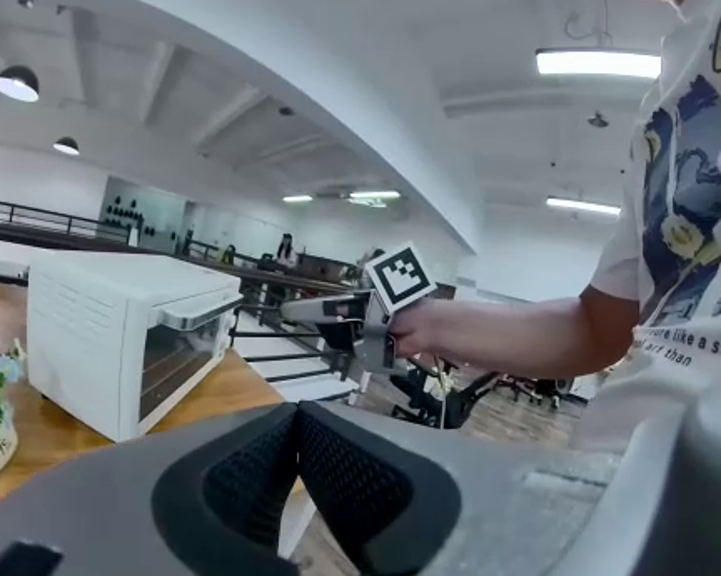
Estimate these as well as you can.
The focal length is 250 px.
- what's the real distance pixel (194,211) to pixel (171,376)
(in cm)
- ~607.7 cm
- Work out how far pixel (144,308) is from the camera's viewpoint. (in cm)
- 24.2 cm, roughly.
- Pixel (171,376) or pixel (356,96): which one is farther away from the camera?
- Pixel (356,96), by depth.
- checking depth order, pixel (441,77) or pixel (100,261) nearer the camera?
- I'd say pixel (100,261).
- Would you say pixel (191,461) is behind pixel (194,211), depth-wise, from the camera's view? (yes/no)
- No.
